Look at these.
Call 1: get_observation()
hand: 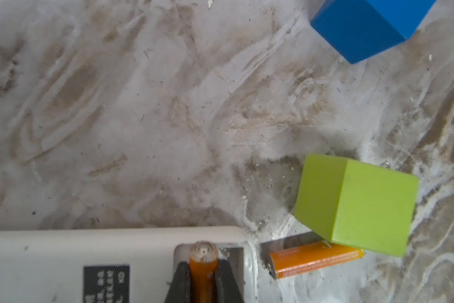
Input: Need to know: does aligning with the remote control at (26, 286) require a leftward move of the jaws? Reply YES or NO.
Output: YES
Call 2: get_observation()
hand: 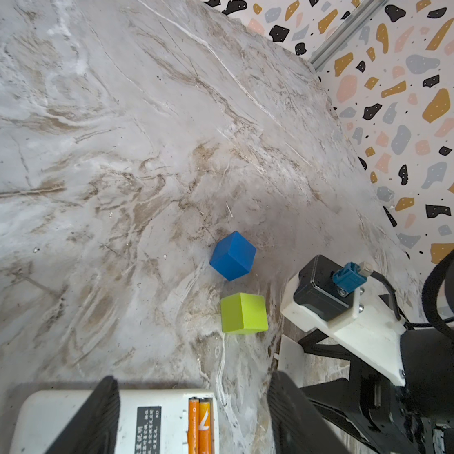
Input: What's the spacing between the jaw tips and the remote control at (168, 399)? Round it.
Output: ~4 in
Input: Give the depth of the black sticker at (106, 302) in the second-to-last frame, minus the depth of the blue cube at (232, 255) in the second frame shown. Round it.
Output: -7 in
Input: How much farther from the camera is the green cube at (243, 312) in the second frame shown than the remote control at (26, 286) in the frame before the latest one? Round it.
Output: 6 in
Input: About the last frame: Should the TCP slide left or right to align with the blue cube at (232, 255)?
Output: Right
